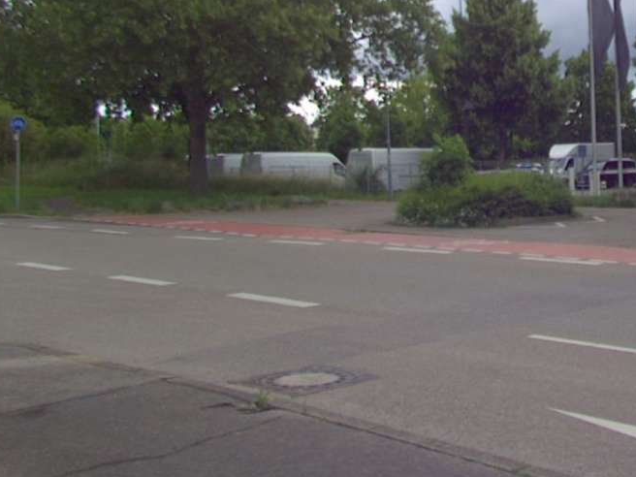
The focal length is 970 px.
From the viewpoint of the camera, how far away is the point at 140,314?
1102 centimetres

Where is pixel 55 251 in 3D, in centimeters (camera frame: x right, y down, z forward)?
(-502, 20, 2068)

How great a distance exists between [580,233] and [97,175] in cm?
3387

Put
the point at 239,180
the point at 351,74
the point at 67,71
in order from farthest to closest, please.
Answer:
the point at 239,180 > the point at 351,74 > the point at 67,71

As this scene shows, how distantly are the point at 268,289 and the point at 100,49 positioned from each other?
19.1m

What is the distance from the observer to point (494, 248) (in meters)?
17.8

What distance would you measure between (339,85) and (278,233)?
50.8 ft

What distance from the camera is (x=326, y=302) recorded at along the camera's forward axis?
11315mm

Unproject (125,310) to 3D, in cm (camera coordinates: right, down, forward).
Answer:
(-203, 75, 1141)

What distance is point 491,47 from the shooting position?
1662 inches

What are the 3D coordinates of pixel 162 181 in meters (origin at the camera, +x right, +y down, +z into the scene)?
(-7.04, -2.68, 47.85)

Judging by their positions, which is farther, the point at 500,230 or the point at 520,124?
the point at 520,124

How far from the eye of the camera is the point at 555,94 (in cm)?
4114

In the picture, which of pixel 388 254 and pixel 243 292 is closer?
pixel 243 292

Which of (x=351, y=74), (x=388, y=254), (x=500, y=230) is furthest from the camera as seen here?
(x=351, y=74)

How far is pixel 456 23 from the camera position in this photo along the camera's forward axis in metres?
42.0

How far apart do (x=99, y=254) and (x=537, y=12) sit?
91.5 feet

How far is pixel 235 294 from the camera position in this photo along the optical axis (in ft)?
40.4

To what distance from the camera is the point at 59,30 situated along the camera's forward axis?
30.9 meters

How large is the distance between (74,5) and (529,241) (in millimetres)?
17900

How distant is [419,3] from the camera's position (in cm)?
3542

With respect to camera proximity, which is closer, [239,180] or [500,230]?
[500,230]

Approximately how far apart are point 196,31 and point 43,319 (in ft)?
63.1
